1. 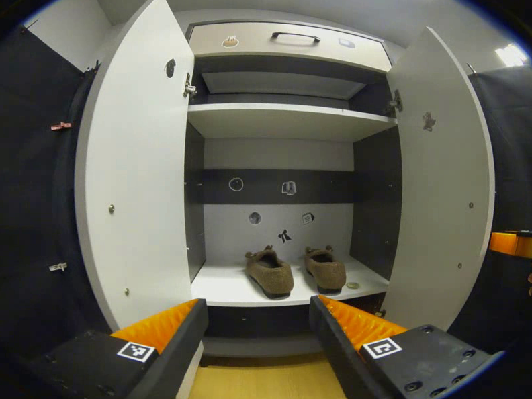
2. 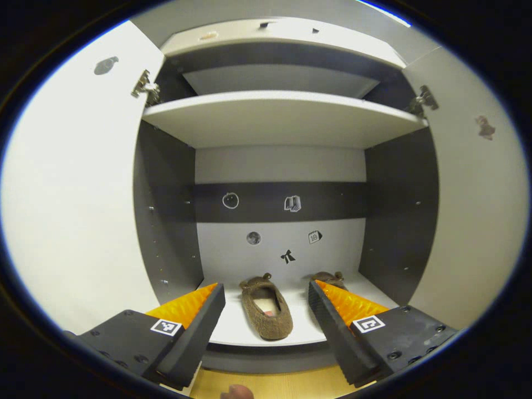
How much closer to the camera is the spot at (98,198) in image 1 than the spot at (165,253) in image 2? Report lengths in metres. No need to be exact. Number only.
0.15
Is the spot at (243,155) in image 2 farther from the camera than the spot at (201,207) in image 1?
No
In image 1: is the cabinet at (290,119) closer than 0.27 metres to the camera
No
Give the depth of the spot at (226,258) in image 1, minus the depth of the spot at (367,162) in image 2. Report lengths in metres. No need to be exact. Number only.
0.21
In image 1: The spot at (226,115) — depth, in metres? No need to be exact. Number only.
0.44
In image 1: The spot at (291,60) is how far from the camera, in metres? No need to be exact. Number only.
0.40
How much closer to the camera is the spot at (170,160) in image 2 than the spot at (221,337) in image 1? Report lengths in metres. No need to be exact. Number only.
0.14
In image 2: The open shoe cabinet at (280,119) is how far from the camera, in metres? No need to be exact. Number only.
0.28
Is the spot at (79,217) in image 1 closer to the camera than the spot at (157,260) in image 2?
Yes
